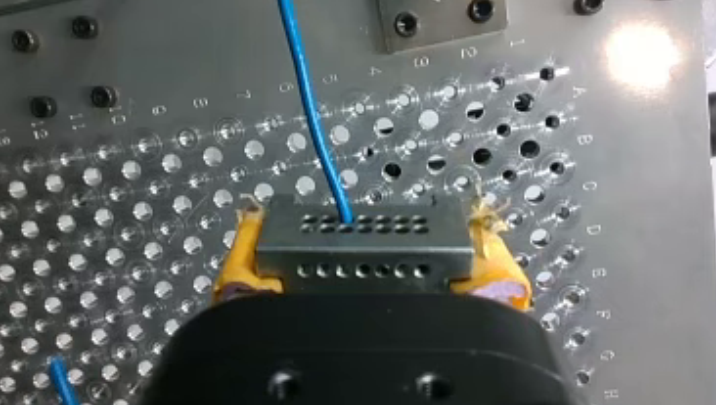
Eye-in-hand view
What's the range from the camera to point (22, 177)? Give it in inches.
11.3 inches.
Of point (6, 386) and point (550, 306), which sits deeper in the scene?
Point (6, 386).
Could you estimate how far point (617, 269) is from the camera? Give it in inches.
10.2 inches.
